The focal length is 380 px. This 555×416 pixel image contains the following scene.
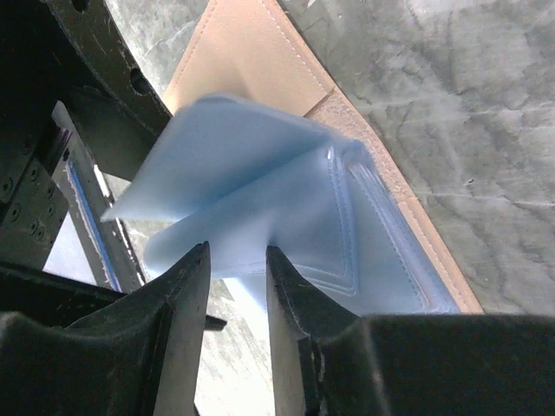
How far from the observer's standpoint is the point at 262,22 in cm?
14.7

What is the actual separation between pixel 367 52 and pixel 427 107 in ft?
0.088

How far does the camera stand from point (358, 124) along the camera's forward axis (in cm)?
13.1

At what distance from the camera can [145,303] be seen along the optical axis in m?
0.084

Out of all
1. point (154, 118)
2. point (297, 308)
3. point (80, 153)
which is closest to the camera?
point (297, 308)

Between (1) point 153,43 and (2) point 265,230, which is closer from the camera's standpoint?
(2) point 265,230

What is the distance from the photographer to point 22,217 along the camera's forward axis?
0.406ft

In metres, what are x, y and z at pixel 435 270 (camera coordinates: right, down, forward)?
(0.051, 0.021, 0.127)

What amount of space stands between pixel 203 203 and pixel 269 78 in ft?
0.203

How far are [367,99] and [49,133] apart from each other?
0.116 metres

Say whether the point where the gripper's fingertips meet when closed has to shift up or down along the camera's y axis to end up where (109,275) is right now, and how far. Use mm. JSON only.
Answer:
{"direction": "down", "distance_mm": 47}

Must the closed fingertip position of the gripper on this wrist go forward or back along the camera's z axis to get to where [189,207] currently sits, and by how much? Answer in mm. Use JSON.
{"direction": "forward", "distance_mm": 26}

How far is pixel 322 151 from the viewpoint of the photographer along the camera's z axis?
0.483 feet

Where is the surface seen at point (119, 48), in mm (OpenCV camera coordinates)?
(-51, -51, 116)

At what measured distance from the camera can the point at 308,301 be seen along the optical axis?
0.089 m

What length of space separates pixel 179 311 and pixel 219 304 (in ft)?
0.482

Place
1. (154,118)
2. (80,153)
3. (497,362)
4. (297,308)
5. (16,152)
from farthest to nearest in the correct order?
1. (80,153)
2. (154,118)
3. (16,152)
4. (297,308)
5. (497,362)

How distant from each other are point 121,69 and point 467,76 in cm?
10.3

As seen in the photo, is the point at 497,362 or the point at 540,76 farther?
the point at 540,76

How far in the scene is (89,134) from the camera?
0.141 meters

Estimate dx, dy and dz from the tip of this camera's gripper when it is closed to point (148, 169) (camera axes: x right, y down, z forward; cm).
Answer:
(-3.6, -3.4, 0.2)

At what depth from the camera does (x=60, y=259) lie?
484 millimetres

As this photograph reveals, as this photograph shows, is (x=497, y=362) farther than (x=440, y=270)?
No

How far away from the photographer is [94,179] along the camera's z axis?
0.321 metres

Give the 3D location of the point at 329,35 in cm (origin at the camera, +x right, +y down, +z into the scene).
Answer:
(1.8, -5.9, 12.9)

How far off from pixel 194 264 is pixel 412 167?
0.246 ft

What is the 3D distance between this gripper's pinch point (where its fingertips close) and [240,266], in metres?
0.025
